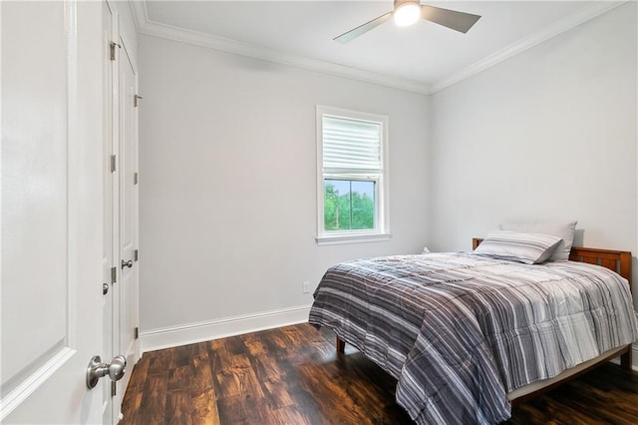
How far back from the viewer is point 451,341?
1.49 m

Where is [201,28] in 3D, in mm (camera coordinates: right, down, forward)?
(-1084, -1701, 2812)

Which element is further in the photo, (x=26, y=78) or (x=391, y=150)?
(x=391, y=150)

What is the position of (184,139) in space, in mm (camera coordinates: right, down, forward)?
(-1272, -695, 2885)

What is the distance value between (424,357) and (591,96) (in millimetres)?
2749

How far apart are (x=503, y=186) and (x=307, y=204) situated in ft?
7.14

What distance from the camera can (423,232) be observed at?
4.23 m

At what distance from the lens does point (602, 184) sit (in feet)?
8.39

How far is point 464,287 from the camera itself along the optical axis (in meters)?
1.77

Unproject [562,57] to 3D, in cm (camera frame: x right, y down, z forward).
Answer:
(226, -144, 282)

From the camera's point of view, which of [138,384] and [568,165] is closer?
[138,384]

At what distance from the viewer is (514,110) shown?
3227 mm

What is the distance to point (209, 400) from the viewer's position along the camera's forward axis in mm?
1979

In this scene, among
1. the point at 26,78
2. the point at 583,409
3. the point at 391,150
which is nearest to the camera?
the point at 26,78

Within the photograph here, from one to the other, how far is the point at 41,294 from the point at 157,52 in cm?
295

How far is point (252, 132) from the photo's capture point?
3172 mm

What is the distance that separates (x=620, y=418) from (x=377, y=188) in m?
2.85

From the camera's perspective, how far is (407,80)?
403 centimetres

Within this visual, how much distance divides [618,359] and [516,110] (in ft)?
7.87

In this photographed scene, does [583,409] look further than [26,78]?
Yes

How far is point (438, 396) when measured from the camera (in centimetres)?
143

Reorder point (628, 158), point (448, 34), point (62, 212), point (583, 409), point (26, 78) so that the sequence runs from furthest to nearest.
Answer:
1. point (448, 34)
2. point (628, 158)
3. point (583, 409)
4. point (62, 212)
5. point (26, 78)

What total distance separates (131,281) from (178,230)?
0.64 metres
